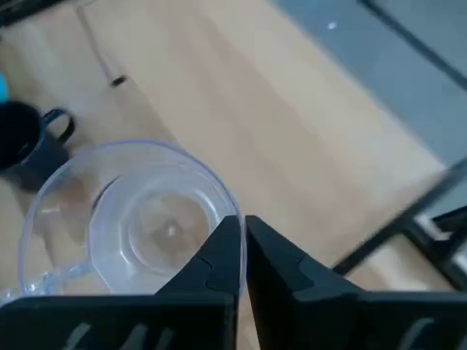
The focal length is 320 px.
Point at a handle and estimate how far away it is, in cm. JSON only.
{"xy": [57, 112], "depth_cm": 42.2}
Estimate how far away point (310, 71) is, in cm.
34.3
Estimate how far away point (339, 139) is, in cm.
31.2
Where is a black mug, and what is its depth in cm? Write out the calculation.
Position in the image: (10, 147)
Edge pixels: (8, 178), (23, 103)
Span in the image = sqrt((23 - 8)^2 + (178 - 103)^2) = 76 px
Physical span ≈ 10.0 cm
Depth = focal length * physical span / span in the image = 320 * 10.0 / 76 = 42.1 cm
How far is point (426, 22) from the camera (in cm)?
170.6
